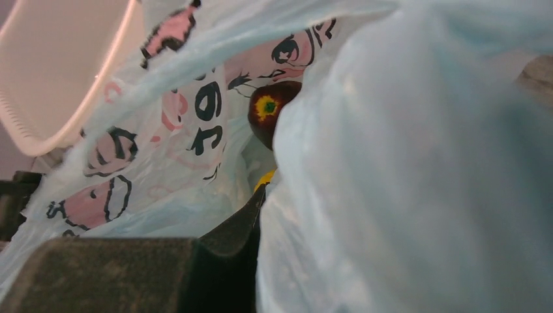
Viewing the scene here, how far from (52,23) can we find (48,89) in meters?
0.115

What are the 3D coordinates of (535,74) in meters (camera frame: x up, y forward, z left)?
(0.067, 0.230, -0.209)

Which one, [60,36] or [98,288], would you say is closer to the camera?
[98,288]

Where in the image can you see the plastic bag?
(404,163)

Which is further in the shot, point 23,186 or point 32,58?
point 32,58

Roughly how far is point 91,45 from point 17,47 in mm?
107

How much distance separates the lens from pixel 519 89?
9.24 inches

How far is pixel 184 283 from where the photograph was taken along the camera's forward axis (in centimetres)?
3.1

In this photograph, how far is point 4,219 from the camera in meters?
0.342

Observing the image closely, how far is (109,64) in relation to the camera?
284mm

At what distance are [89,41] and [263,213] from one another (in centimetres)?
60.7

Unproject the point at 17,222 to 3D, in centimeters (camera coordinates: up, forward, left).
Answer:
(-8.3, 35.0, 32.9)

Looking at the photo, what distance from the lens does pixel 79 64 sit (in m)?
0.534

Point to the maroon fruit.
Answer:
(266,112)

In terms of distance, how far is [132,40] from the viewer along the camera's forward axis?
0.290 m

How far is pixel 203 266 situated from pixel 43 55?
0.639 metres

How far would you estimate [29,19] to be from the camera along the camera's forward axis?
0.465 meters

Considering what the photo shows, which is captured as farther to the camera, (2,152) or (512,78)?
(2,152)

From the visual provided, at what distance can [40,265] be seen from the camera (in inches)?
1.23
